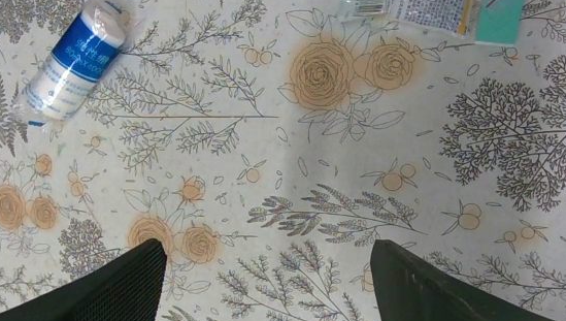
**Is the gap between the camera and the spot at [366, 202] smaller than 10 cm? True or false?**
False

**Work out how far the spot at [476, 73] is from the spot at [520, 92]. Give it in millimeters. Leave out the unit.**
24

